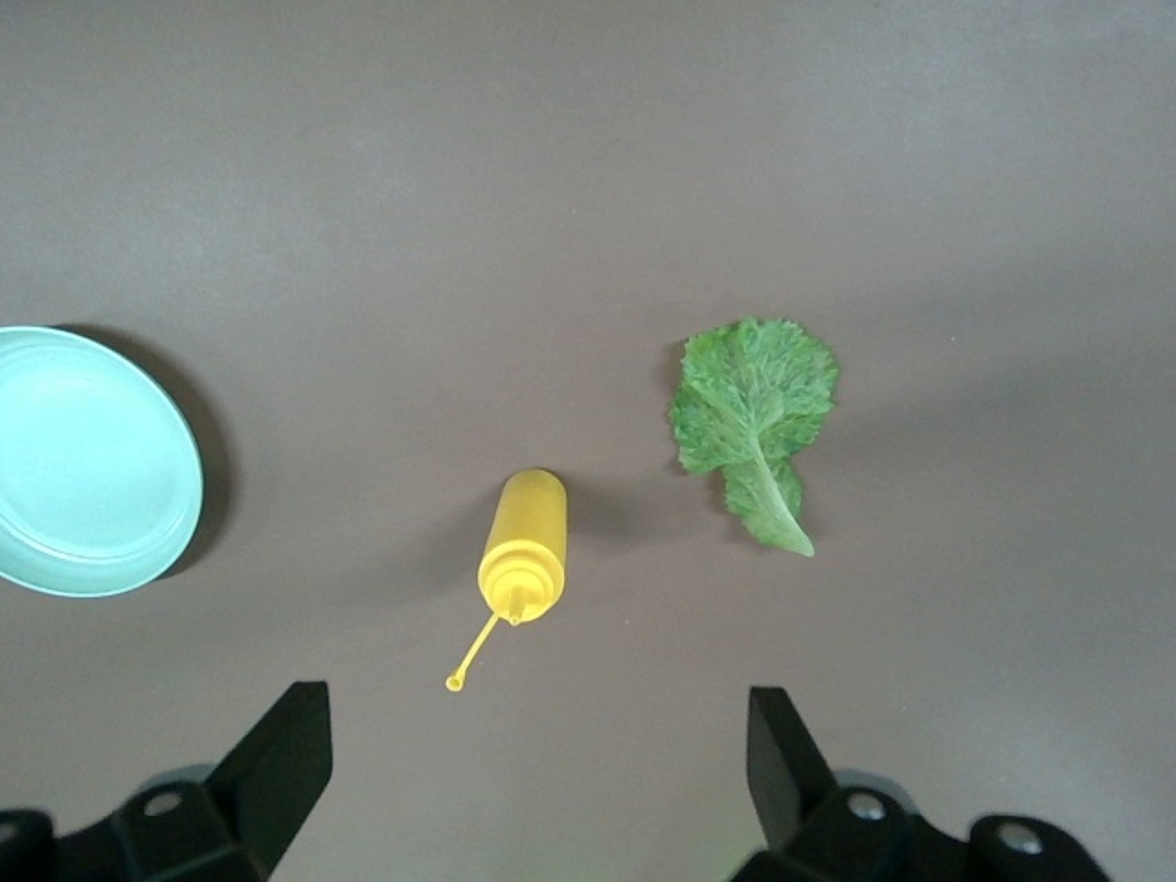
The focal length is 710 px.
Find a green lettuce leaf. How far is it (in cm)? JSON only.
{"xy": [750, 414], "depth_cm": 48.6}
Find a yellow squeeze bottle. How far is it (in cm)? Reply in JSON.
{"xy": [524, 544], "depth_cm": 39.2}
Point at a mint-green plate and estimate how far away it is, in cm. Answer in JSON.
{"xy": [83, 462], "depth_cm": 51.0}
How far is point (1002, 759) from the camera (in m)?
0.597
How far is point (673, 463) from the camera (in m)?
0.520
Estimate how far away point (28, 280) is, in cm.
48.0
